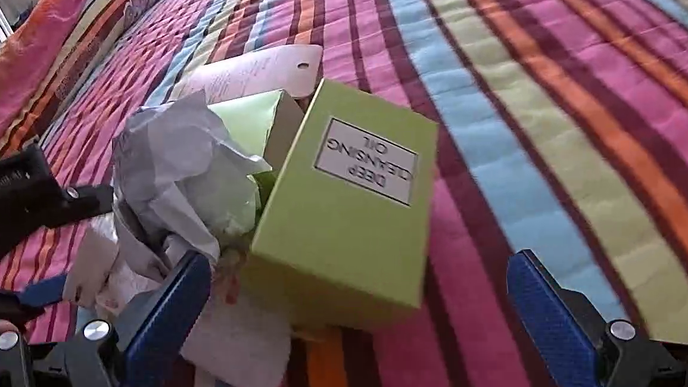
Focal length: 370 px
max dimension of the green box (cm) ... 10
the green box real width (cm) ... 5
